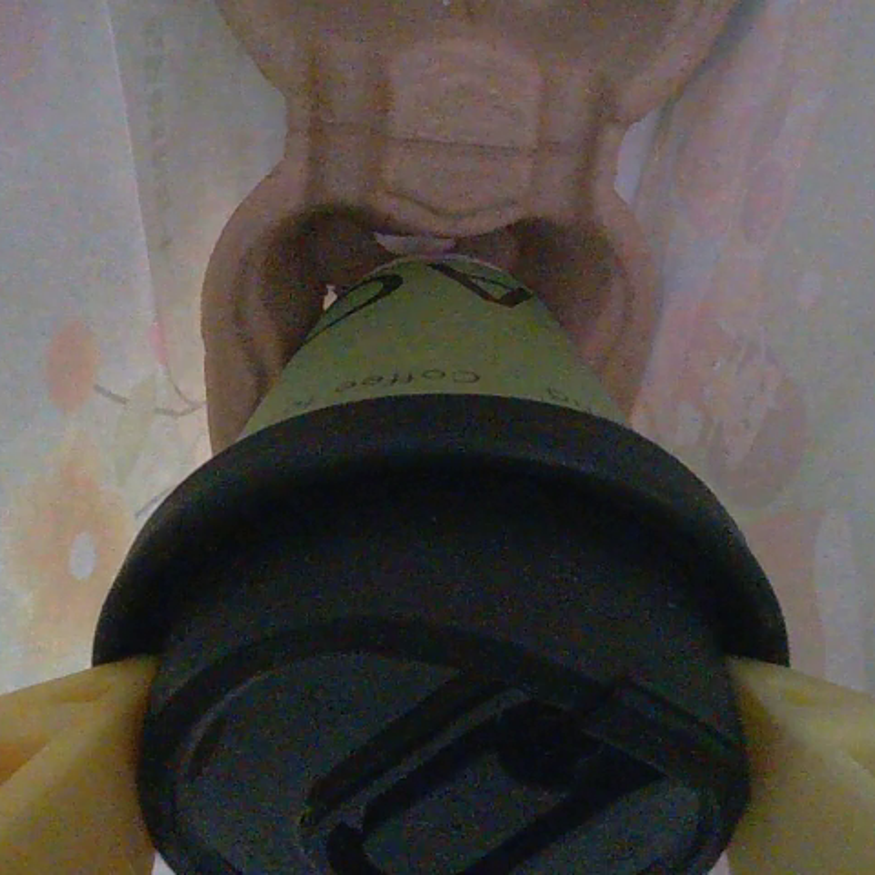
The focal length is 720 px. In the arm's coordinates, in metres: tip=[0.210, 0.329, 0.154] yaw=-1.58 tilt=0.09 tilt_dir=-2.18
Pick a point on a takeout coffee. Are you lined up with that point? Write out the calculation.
Takeout coffee: pixel (436, 365)
Spot straight below the gripper: (442, 693)
Gap right in the image ≈ 0.001 m
Gap up in the image ≈ 0.036 m
Image right, in the arm's axes = (cos(yaw), sin(yaw)) = (cos(-1.58), sin(-1.58)) = (-0.009, -1.000)
Image up, in the arm's axes = (-sin(yaw), cos(yaw)) = (1.000, -0.009)
Move = gap right · image right + gap up · image up = 0.001 · (-0.009, -1.000) + 0.036 · (1.000, -0.009) = (0.036, -0.001) m
Goal = tip + move = (0.210, 0.329) + (0.036, -0.001) = (0.246, 0.328) m
Length of the move = √(0.036² + (-0.001)²) = 0.036 m
Lined up (within 0.02 m)? 0.036 ≥ 0.02, so no
